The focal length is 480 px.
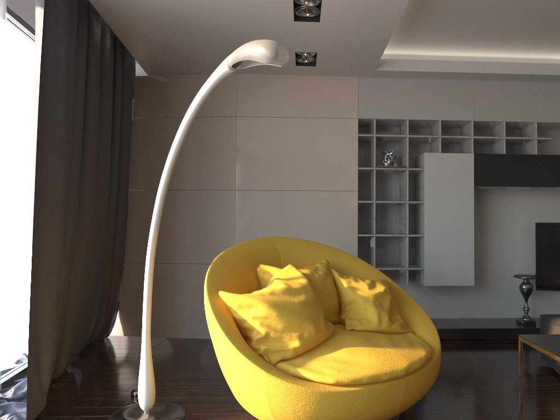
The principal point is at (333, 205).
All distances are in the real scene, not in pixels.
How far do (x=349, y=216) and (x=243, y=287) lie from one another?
1912 millimetres

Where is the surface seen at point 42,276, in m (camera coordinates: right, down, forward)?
(-1.68, 0.41, 2.78)

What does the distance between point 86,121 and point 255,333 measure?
2133mm

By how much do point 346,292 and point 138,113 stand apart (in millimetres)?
2928

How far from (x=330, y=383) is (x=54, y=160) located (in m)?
2.08

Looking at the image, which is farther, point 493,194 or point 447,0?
point 493,194

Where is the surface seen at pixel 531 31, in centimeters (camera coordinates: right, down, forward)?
(165, -144, 399)

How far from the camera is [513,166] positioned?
4699mm

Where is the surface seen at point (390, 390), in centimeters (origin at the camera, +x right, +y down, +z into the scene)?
(28, 92, 237)

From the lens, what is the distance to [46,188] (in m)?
2.83

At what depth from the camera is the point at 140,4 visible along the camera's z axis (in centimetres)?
310

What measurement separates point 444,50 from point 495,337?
2721mm

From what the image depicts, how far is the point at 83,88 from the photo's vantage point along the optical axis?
3.30m

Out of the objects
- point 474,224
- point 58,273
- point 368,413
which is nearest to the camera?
point 368,413

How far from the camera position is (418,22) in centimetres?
381

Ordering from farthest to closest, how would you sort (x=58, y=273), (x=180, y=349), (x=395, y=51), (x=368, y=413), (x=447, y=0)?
(x=395, y=51)
(x=180, y=349)
(x=447, y=0)
(x=58, y=273)
(x=368, y=413)

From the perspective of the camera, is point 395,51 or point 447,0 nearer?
point 447,0

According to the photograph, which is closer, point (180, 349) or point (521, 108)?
point (180, 349)

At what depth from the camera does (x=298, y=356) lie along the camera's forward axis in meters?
2.45

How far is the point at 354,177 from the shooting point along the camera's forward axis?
4597 millimetres

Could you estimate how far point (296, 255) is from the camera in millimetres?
3284

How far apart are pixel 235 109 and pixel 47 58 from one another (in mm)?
1848

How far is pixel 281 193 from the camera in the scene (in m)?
4.54
